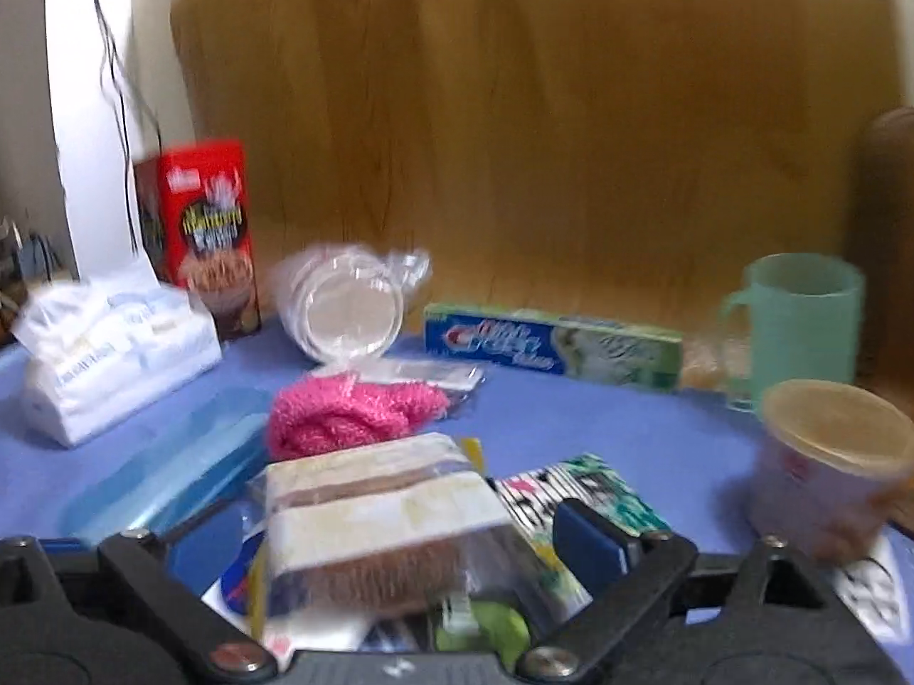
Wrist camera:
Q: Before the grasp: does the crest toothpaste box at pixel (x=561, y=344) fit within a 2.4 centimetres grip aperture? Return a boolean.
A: False
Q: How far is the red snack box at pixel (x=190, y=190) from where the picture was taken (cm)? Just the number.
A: 39.9
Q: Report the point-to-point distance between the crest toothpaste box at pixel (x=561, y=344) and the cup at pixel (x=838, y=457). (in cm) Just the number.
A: 21.9
